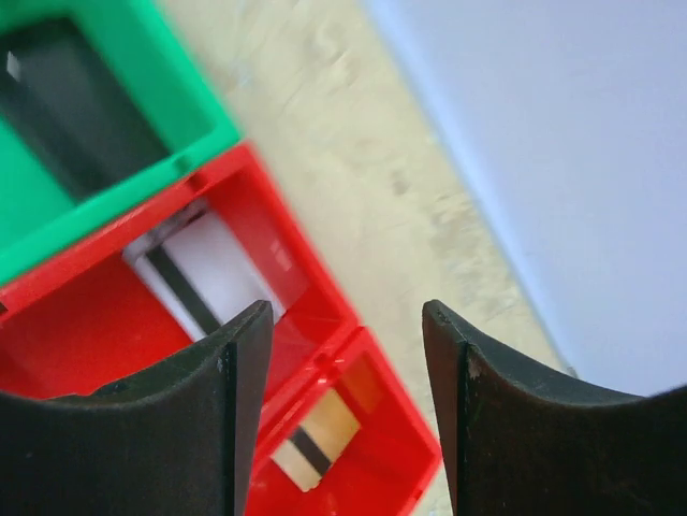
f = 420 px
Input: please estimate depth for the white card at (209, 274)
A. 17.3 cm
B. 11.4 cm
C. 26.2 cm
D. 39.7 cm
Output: C.
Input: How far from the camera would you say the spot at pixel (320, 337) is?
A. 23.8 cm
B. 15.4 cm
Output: A.
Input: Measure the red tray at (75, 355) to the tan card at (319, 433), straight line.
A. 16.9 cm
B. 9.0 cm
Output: A.
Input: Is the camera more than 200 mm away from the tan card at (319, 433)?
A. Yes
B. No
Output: A.
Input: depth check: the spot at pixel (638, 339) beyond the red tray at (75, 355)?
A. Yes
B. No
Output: A.
